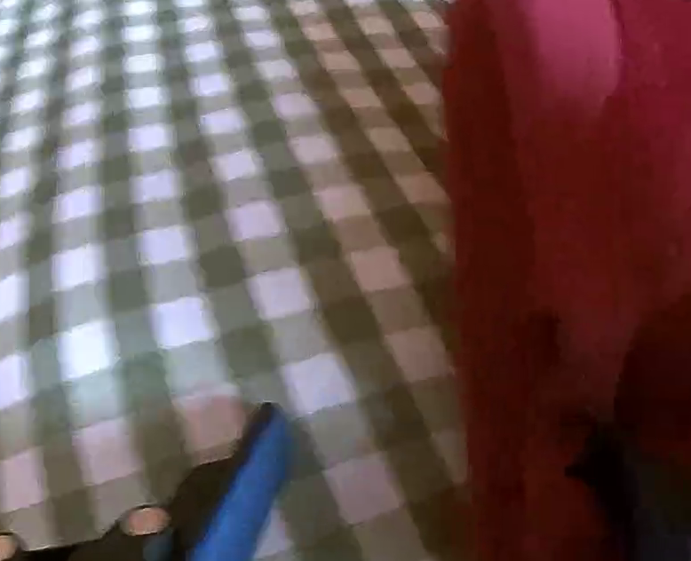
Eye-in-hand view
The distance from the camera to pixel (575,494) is 0.089 m.
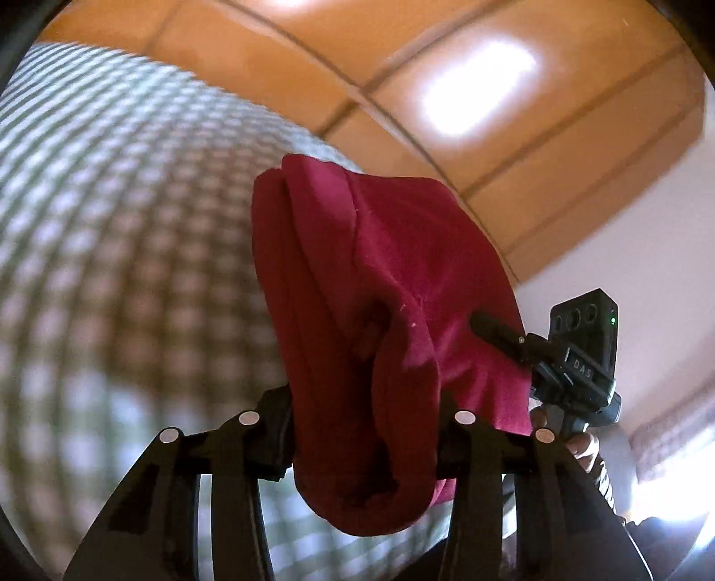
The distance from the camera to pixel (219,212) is 0.178 m.
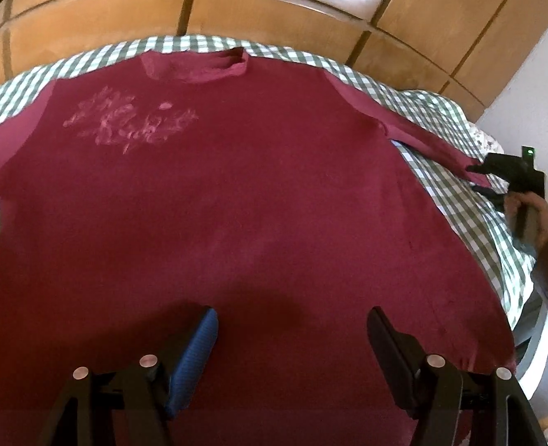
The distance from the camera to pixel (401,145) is 0.312 m.
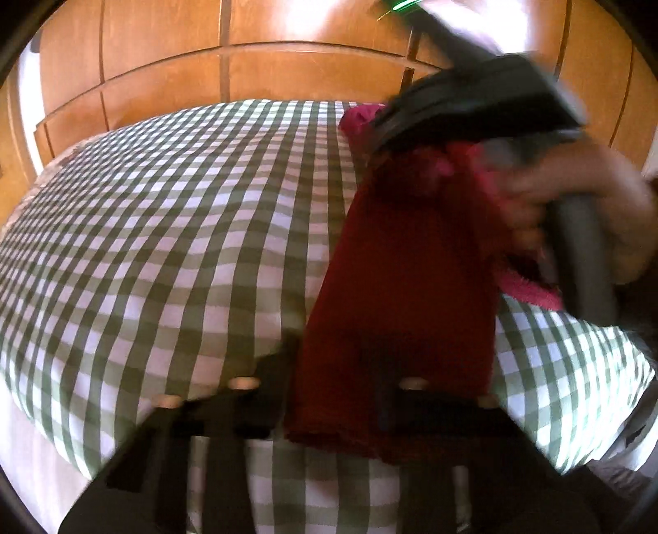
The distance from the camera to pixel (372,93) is 0.431 m.
